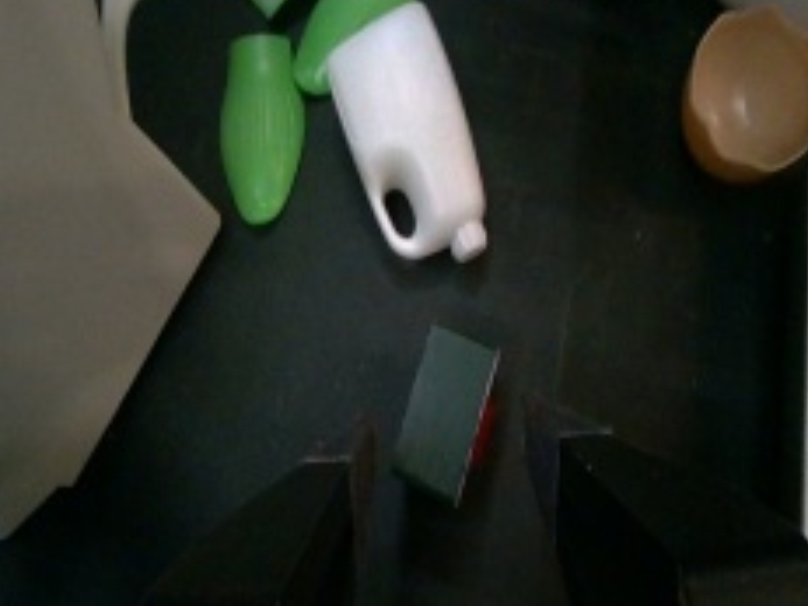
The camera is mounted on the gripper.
- object width the white bottle near (397, 103): 3.9cm
- the white bottle near (397, 103) distance from lens: 18.7cm
